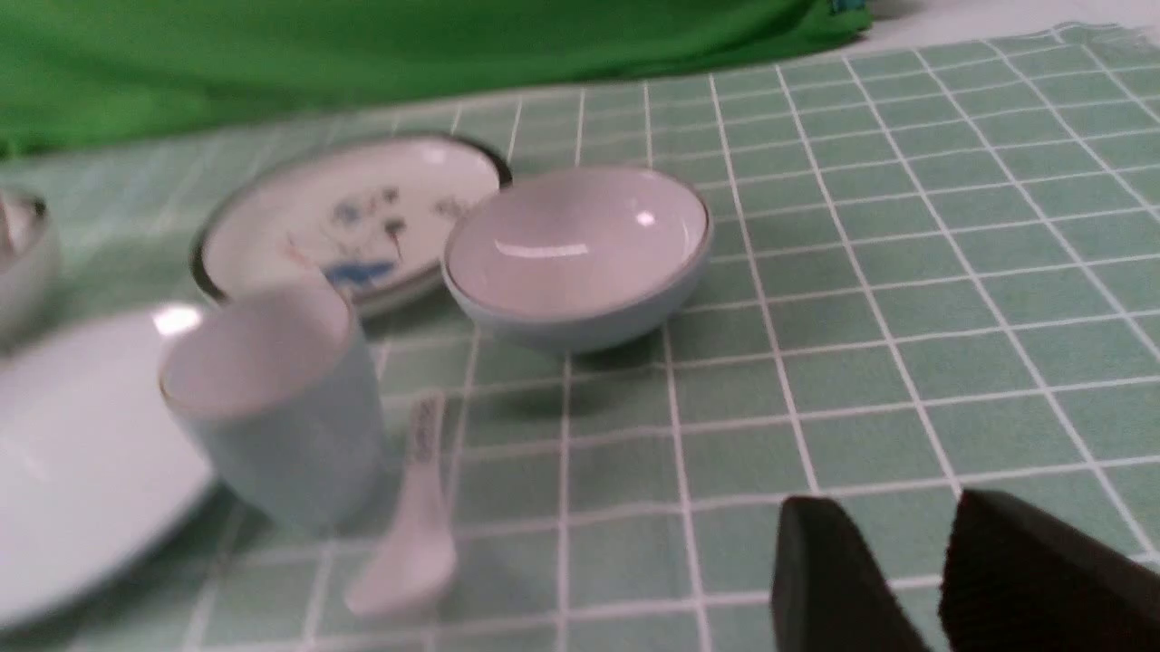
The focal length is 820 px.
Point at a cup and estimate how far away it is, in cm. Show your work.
Location: (267, 372)
Opposite edges: (222, 307), (366, 497)
Size in pixels = √((366 − 222)² + (497 − 307)²) = 238 px
Real size ≈ 9.6 cm
Distance from the camera = focal length × real size ÷ size in pixels = 820 × 9.6 ÷ 238 = 33.1 cm
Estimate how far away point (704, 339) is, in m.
0.388
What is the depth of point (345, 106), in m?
0.659
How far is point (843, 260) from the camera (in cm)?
41.5
